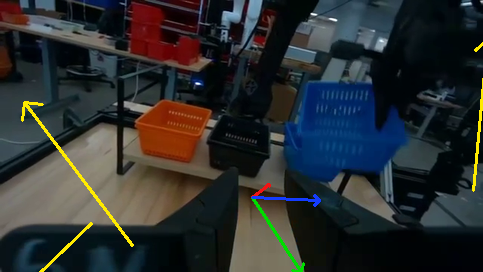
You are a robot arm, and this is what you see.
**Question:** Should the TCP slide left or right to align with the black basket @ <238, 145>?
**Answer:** Left.

